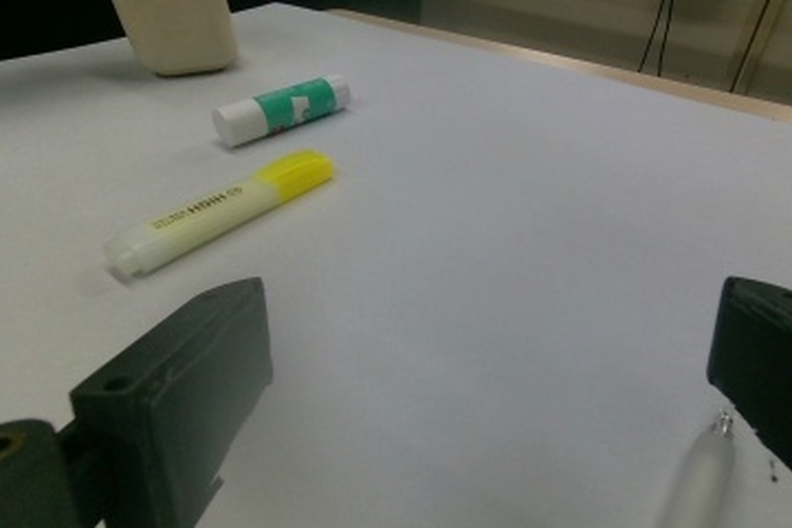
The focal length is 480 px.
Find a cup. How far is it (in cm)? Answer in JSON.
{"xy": [179, 34], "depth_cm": 38.5}
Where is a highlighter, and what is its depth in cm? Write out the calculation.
Pixel: (216, 210)
Opposite edges: (210, 195), (227, 231)
Span in pixels = √((227 - 210)² + (231 - 195)²) = 40 px
Actual span ≈ 2.0 cm
Depth = focal length × actual span / span in pixels = 480 × 2.0 / 40 = 24.0 cm
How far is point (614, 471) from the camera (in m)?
0.148
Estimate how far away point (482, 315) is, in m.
0.199
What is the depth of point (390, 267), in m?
0.222
